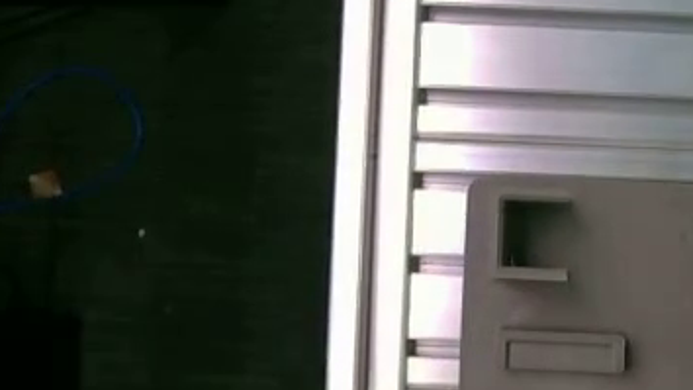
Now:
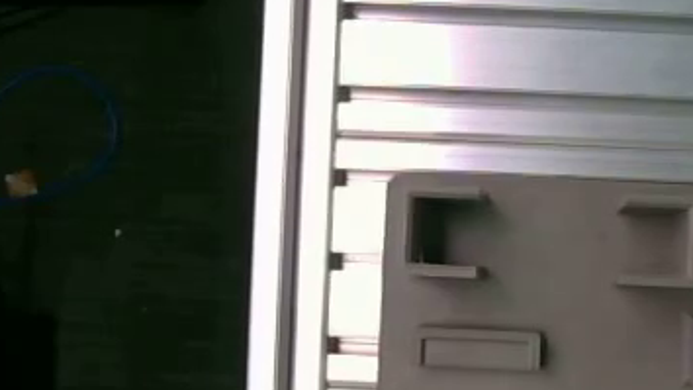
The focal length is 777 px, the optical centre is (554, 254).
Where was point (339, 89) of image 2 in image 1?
[418, 91]
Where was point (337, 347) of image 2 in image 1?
[416, 350]
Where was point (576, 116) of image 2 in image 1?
[655, 119]
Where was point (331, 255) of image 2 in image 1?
[411, 258]
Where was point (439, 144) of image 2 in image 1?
[518, 146]
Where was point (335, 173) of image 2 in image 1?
[414, 175]
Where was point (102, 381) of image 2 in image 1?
[127, 381]
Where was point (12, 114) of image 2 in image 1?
[37, 115]
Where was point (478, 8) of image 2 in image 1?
[556, 11]
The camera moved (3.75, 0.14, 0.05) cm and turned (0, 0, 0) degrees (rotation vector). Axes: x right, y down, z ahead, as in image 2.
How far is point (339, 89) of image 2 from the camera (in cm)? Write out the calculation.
Match in image 1: (418, 91)
Lens distortion: small
Without the rotation = (418, 91) rotated by (0, 0, 0) degrees = (418, 91)
Parallax in x = 418 − 339 = 79 px
Pixels from centre = 418 − 554 = -136 px
Depth = (focal length × move right − pixels from centre × move ahead) ÷ parallax = (777 × 3.75 − (-136) × 0.05) ÷ 79 = (2913.75 − (-6.8)) ÷ 79 = 2920.55 ÷ 79 = 37.0 cm
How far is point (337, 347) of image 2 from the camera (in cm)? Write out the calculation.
Match in image 1: (416, 350)
Lens distortion: small
Without the rotation = (416, 350) rotated by (0, 0, 0) degrees = (416, 350)
Parallax in x = 416 − 337 = 79 px
Pixels from centre = 416 − 554 = -138 px
Depth = (focal length × move right − pixels from centre × move ahead) ÷ parallax = (777 × 3.75 − (-138) × 0.05) ÷ 79 = (2913.75 − (-6.9)) ÷ 79 = 2920.65 ÷ 79 = 37.0 cm
